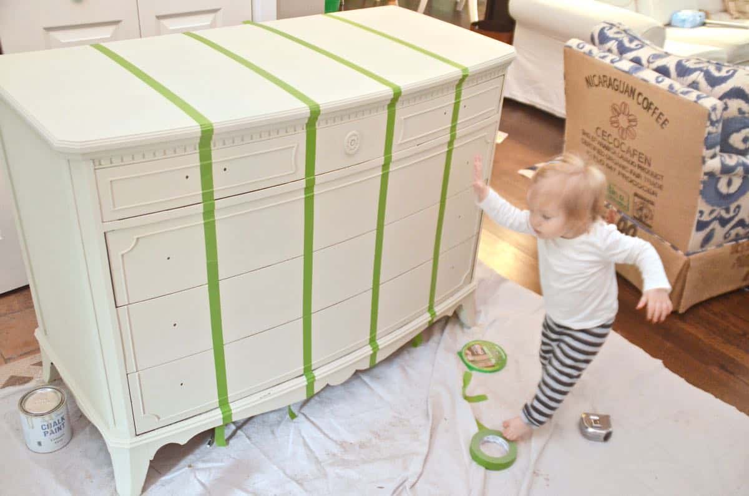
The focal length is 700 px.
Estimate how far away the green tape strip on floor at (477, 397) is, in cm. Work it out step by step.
Endpoints: (463, 372), (483, 401)
Physical span ≈ 10.0 cm
Span in the image = √((483 − 463)² + (401 − 372)²) = 35 px
Distance from the camera = focal length × physical span ÷ span in the image = 700 × 10.0 ÷ 35 = 200.0 cm
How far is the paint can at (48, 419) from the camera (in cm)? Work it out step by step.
Endpoints: (45, 385), (45, 453)
Physical span ≈ 16.2 cm
Span in the image = 453 − 385 = 68 px
Distance from the camera = focal length × physical span ÷ span in the image = 700 × 16.2 ÷ 68 = 166.8 cm
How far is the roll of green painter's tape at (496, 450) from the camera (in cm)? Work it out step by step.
Endpoints: (468, 449), (517, 450)
Physical span ≈ 12.2 cm
Span in the image = √((517 − 468)² + (450 − 449)²) = 49 px
Distance from the camera = focal length × physical span ÷ span in the image = 700 × 12.2 ÷ 49 = 174.3 cm
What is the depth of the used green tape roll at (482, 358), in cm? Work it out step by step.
Endpoints: (458, 352), (507, 360)
Physical span ≈ 14.9 cm
Span in the image = √((507 − 458)² + (360 − 352)²) = 50 px
Distance from the camera = focal length × physical span ÷ span in the image = 700 × 14.9 ÷ 50 = 208.6 cm
